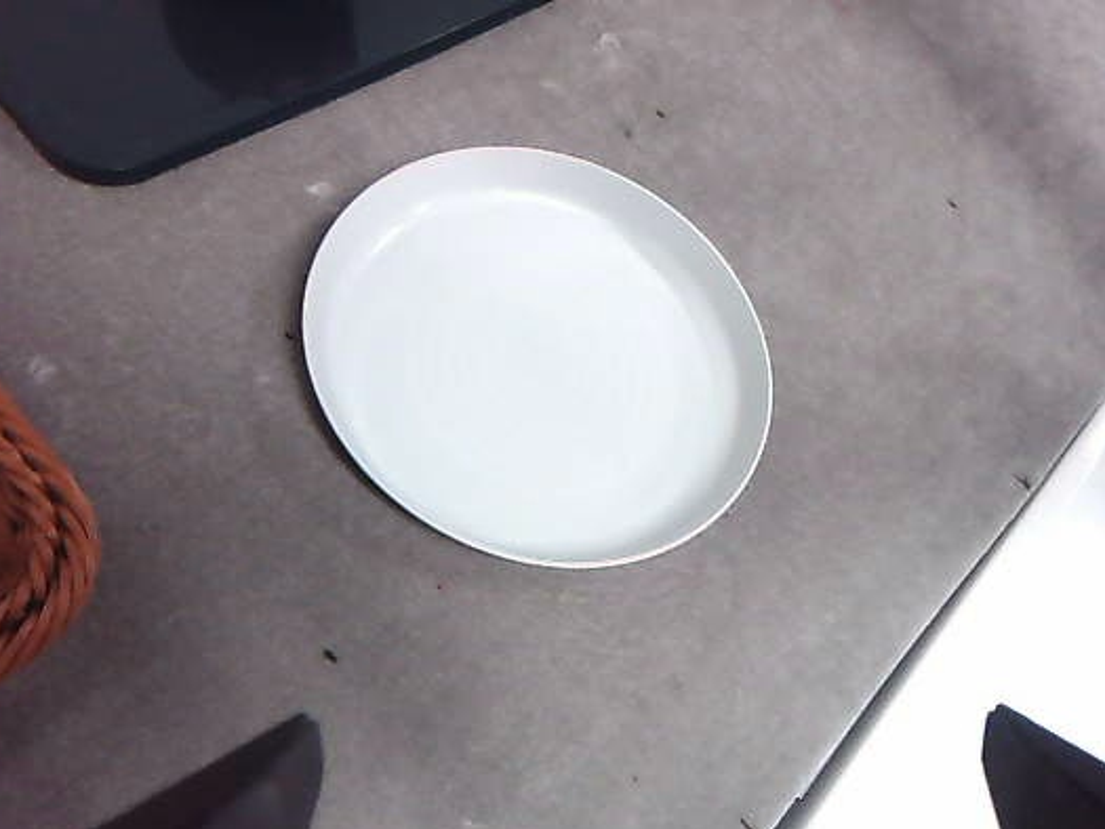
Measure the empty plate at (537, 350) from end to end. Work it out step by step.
Actual size ≈ 18.9 cm
Endpoints: (318, 248), (755, 466)
Size in the image = √((755 - 318)² + (466 - 248)²) = 488 px
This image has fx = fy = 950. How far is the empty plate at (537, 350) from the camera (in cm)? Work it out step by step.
Distance = focal length × actual size / size in the image = 950 × 18.9 / 488 = 36.8 cm
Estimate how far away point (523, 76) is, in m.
0.446
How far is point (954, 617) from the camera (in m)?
0.414
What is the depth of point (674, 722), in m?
0.353
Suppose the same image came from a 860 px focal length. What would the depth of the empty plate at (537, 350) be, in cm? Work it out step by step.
Distance = focal length × actual size / size in the image = 860 × 18.9 / 488 = 33.3 cm
